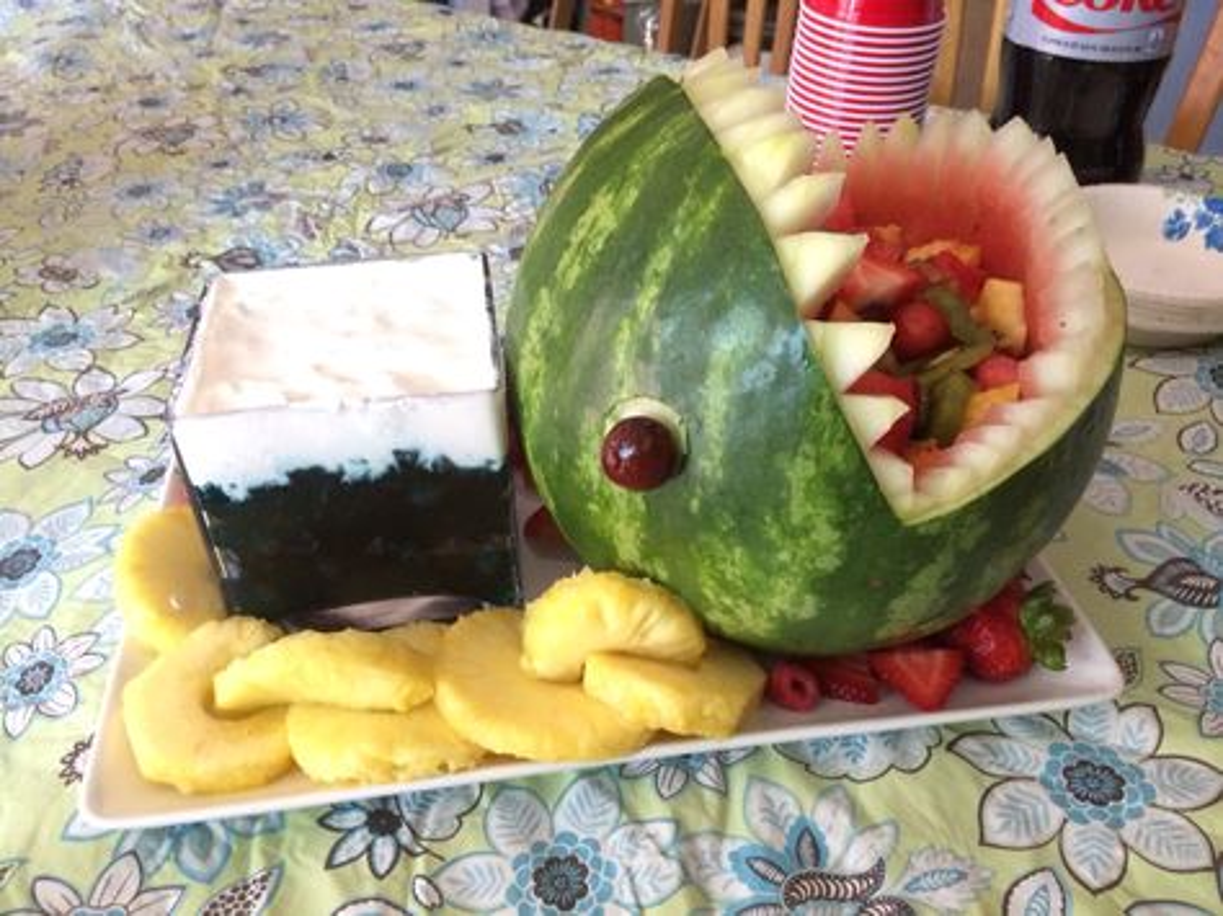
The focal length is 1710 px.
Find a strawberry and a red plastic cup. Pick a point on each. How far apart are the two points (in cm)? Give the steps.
Strawberry: at (1012, 633), depth ≈ 69.3 cm
Red plastic cup: at (857, 99), depth ≈ 100.7 cm
Offset in the image plane ≈ 28.3 cm
Depth offset = 100.7 - 69.3 = 31.4 cm
Distance = sqrt(offset in the image plane^2 + depth offset^2) = sqrt(28.3^2 + 31.4^2) = 42.3 cm
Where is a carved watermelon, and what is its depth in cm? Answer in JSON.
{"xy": [775, 383], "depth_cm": 61.8}
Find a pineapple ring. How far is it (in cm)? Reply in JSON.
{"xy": [519, 697], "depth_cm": 65.7}
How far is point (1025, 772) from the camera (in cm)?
68.0
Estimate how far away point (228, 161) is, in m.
1.209
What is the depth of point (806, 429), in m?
0.618
